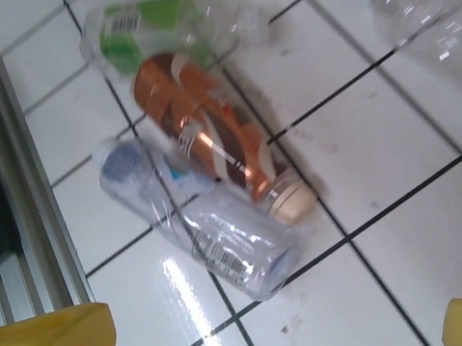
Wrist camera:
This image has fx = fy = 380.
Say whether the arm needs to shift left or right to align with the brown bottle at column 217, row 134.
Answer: Left.
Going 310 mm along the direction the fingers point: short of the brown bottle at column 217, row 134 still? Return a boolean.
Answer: False
